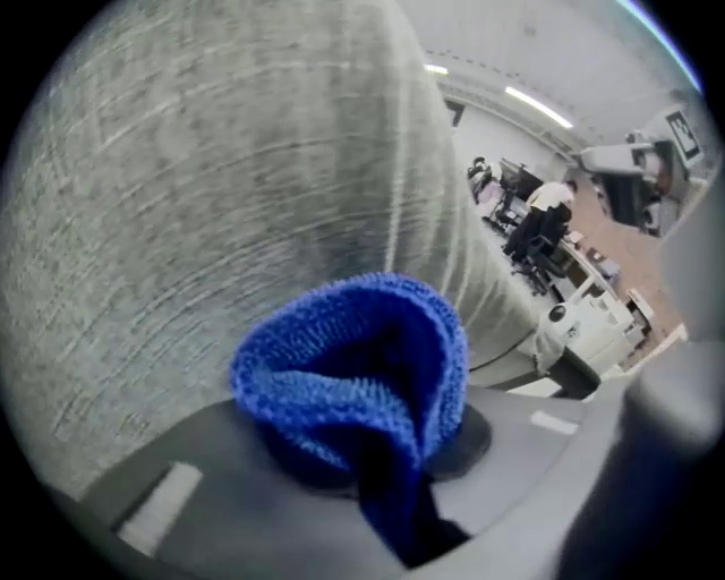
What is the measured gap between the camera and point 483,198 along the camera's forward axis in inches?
102.85

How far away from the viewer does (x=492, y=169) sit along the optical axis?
219.8cm

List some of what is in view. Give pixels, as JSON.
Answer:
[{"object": "bunched blue cloth", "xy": [356, 381]}]

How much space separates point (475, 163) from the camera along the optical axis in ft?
5.087

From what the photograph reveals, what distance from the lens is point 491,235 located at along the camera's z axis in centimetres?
296.8

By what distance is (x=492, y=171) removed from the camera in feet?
7.291
